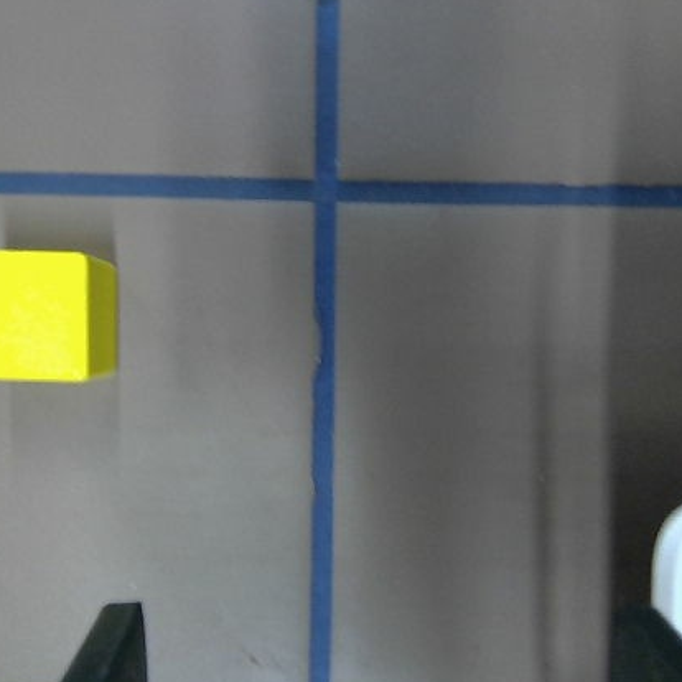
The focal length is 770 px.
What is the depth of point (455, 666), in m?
0.37
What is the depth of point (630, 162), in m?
0.35
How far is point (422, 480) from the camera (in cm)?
36.3
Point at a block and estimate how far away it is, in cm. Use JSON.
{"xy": [40, 308], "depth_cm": 30.5}
